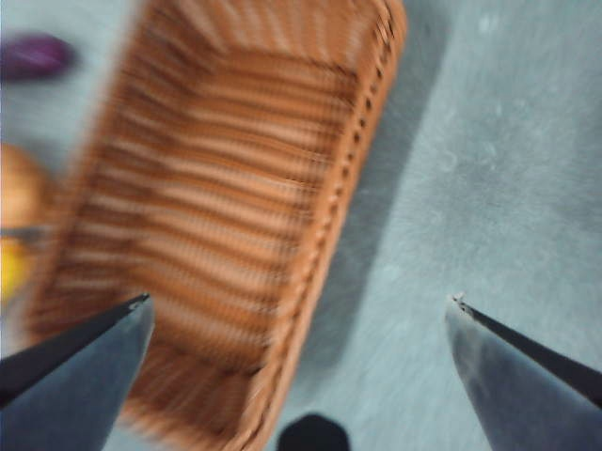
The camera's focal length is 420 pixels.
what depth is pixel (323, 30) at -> 11.1 in.
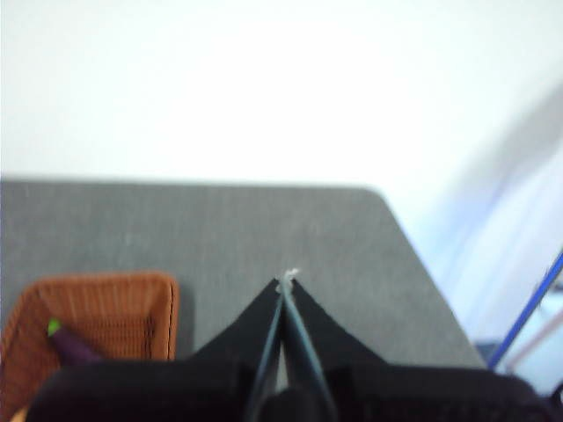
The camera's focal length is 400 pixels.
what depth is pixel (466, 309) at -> 51.8 in.
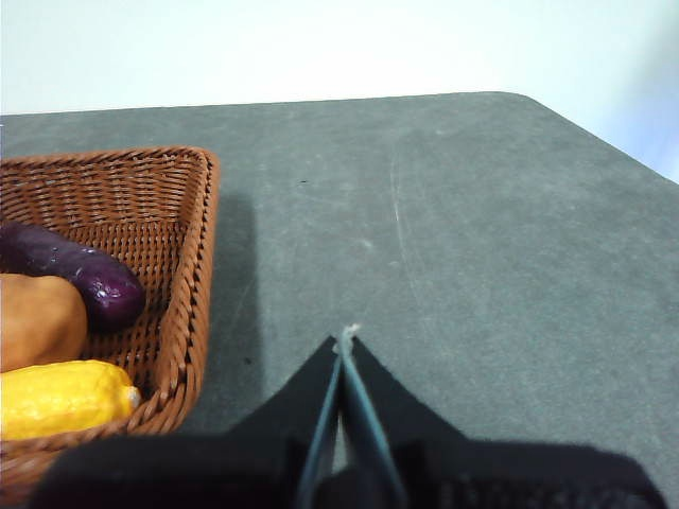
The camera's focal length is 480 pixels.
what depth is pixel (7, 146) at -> 22.0 in.
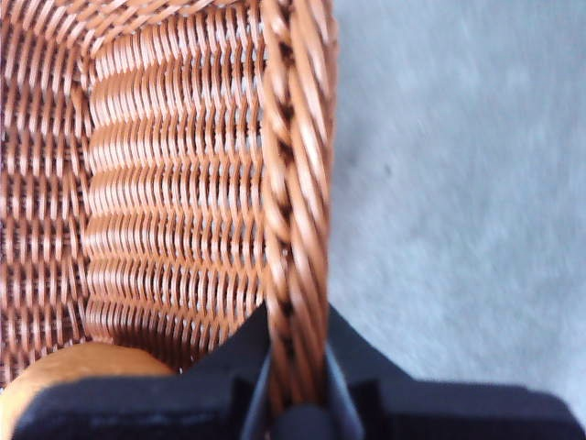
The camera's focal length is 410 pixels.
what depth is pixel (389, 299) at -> 9.3 in.
